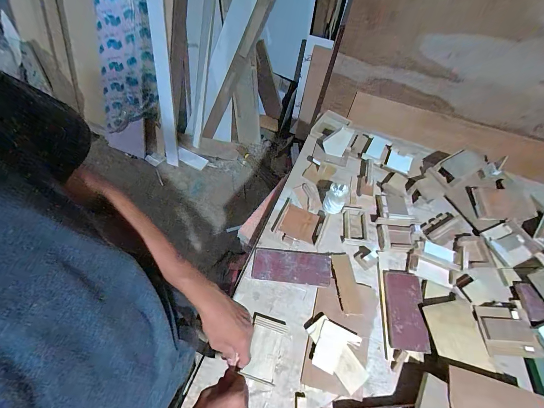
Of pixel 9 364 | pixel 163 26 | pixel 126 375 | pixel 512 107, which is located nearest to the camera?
pixel 9 364

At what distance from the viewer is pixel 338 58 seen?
4.384 ft

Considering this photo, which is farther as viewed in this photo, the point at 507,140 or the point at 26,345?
the point at 507,140

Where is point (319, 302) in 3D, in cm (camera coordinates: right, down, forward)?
(13.2, 27.3, 71.0)

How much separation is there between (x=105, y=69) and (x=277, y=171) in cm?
135.8

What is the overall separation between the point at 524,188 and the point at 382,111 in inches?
31.46

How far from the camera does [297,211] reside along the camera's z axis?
82.7 cm

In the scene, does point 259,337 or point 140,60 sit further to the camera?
point 140,60

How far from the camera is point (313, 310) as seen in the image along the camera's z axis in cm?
70.3

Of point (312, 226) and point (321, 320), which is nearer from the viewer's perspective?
point (321, 320)

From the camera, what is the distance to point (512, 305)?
28.20 inches

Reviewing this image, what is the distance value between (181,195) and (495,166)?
1654 millimetres

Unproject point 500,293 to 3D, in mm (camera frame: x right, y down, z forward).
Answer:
(663, 261, 742)

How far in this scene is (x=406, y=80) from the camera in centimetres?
128.4

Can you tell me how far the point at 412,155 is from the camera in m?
0.916

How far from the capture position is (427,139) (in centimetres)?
150.1

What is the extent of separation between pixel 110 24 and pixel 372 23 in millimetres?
1604

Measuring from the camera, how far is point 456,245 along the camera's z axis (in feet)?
2.592

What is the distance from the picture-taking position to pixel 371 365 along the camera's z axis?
657 mm

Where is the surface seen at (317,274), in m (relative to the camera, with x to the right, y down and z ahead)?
(0.130, 0.200, 0.728)

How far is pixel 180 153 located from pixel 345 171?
1.357m

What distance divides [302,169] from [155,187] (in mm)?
1228

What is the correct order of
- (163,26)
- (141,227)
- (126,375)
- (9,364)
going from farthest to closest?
(163,26) → (141,227) → (126,375) → (9,364)
